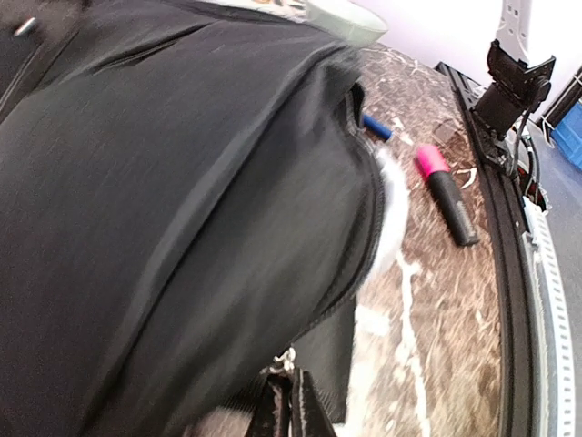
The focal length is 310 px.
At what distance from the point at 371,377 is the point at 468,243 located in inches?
5.78

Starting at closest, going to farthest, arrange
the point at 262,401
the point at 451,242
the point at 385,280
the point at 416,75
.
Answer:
the point at 262,401, the point at 385,280, the point at 451,242, the point at 416,75

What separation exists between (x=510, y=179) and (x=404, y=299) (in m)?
0.275

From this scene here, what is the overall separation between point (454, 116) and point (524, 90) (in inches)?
4.36

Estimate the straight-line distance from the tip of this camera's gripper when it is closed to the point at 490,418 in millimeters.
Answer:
179

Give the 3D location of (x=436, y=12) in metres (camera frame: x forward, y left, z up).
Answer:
(0.451, -0.291, 0.392)

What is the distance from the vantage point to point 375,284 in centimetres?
19.6

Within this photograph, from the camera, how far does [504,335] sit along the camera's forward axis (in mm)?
197

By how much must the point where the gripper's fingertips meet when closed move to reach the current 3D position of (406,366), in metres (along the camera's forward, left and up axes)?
(0.075, -0.073, -0.036)

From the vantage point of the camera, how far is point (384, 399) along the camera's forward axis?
153 mm

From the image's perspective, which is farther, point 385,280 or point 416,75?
point 416,75

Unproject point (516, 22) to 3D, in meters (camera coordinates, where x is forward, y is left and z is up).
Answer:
(0.224, -0.253, 0.214)

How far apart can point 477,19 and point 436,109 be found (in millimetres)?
302

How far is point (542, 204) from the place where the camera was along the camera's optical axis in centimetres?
32.9

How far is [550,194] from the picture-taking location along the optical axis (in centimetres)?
35.4

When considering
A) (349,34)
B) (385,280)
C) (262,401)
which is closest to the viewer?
(262,401)

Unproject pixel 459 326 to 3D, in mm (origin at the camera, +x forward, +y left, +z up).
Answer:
(193, -128, -77)

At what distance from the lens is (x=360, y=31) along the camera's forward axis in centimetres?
31.9

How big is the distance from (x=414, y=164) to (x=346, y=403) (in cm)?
22.2

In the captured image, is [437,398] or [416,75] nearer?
[437,398]

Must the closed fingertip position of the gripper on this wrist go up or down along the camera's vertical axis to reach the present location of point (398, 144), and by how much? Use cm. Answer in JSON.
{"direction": "up", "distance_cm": 13.0}

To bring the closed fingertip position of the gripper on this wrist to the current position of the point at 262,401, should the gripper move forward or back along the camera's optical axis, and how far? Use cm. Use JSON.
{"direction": "back", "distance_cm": 1.9}

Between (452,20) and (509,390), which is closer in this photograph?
(509,390)

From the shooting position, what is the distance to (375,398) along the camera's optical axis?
153mm

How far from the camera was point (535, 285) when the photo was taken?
23.4 centimetres

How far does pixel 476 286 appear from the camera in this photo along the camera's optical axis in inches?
8.53

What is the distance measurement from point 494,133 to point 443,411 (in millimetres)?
372
